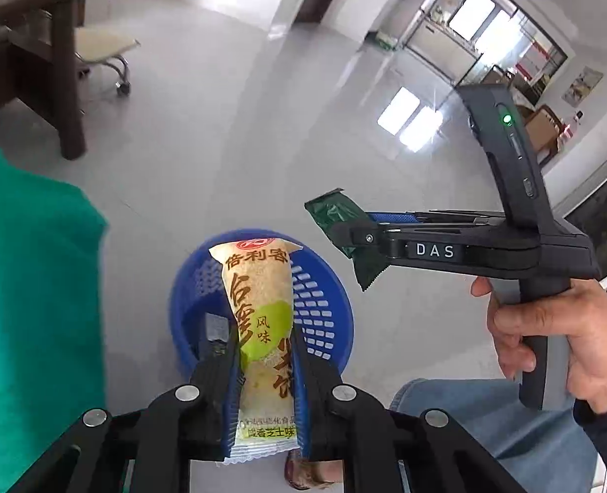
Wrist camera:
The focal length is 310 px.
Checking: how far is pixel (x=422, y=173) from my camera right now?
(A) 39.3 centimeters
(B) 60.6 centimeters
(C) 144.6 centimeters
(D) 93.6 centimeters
C
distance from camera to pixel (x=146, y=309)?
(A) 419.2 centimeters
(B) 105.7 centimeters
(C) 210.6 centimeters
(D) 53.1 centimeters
D
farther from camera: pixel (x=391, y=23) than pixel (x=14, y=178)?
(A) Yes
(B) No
A
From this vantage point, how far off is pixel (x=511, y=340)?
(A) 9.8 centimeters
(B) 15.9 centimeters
B
